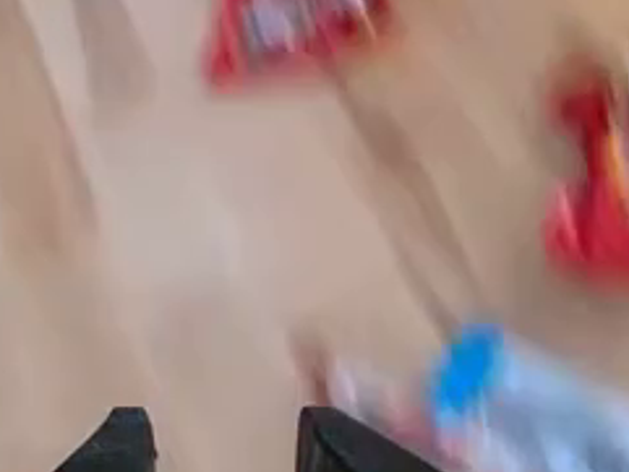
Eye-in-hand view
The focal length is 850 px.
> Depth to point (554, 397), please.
About 9.1in.
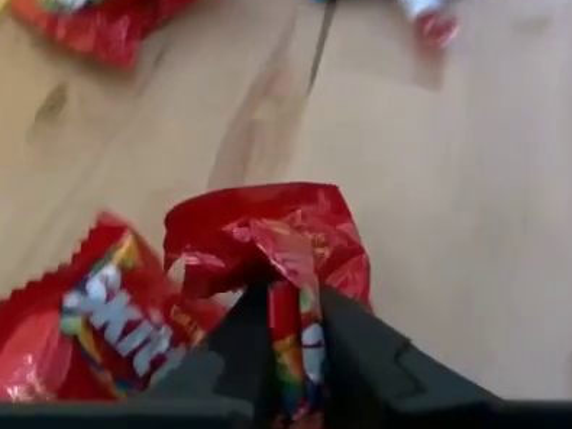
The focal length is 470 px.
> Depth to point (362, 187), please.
About 5.9in.
